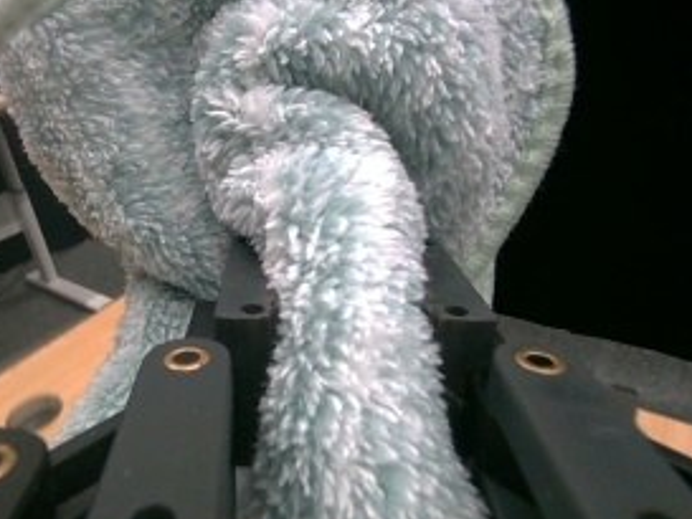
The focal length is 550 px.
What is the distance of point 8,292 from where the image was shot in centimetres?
184.8

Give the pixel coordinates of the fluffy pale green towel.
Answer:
(335,320)

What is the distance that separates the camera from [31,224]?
1.736 metres

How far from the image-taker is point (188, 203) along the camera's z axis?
97mm

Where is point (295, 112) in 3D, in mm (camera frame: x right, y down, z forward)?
(-8, -24, 87)

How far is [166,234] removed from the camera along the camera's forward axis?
0.096m

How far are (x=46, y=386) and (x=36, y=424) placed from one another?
5.0 centimetres

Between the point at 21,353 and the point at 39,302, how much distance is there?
29.1 cm

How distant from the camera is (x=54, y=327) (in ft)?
5.415

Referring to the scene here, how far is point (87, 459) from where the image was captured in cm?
6.4

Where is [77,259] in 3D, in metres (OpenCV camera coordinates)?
(-1.040, 0.001, 2.020)

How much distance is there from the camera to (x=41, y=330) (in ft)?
5.368

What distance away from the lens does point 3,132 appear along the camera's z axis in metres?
1.571
